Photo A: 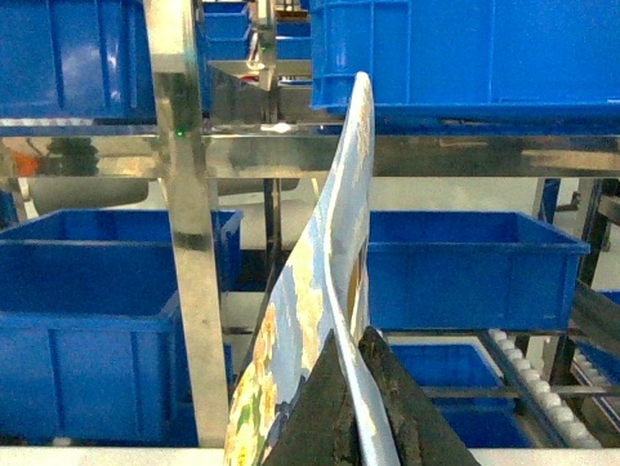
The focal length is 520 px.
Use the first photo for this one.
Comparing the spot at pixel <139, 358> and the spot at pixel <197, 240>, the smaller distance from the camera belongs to the spot at pixel <197, 240>.
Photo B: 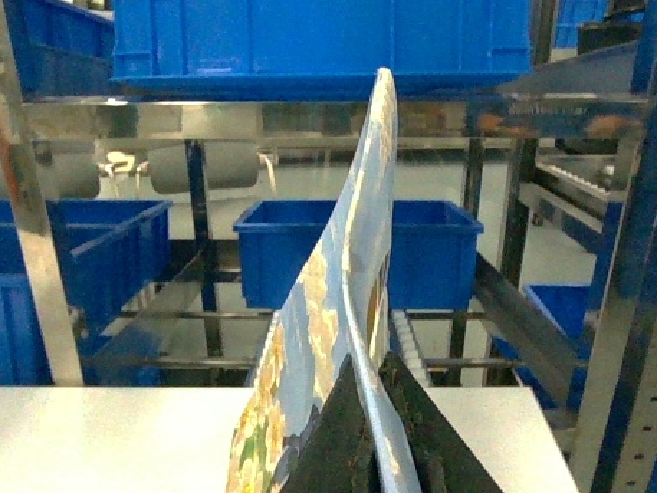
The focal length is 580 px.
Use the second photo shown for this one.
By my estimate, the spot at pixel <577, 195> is 41.9 inches from the camera.
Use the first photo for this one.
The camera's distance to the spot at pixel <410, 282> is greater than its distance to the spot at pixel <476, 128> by 21.2 inches.
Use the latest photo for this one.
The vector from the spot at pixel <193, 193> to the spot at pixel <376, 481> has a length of 51.9 inches.
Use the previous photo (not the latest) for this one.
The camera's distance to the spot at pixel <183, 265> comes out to 19.0 inches.
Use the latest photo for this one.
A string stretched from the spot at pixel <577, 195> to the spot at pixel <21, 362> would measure 37.5 inches.
